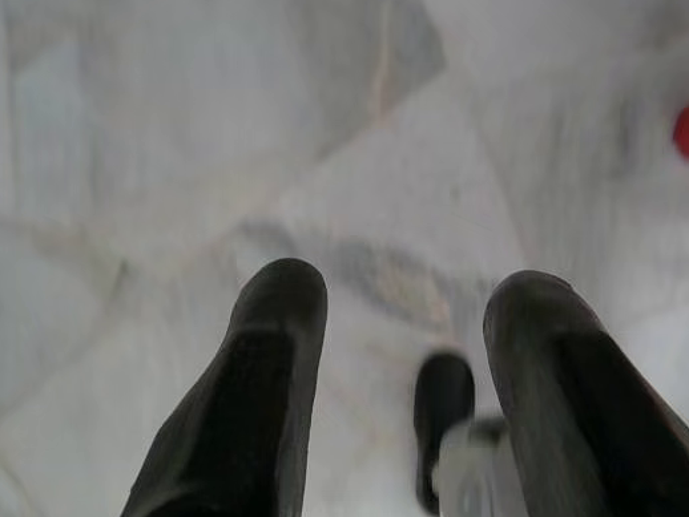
The actual distance between the spot at pixel (4, 20) and the spot at pixel (546, 200) is close to seventy-three centimetres.
Relative to the camera, the spot at pixel (354, 4) sits at a depth of sixty-eight centimetres.
distance from the spot at pixel (532, 96) to the spot at pixel (25, 233) is roughly sixty-five centimetres
The depth of the spot at pixel (40, 342) is sixty-nine centimetres.
The distance from the spot at pixel (354, 4) to the spot at pixel (458, 35) is thirteen centimetres.
From the viewpoint of this photo, the spot at pixel (546, 200) is sixty-five centimetres away.
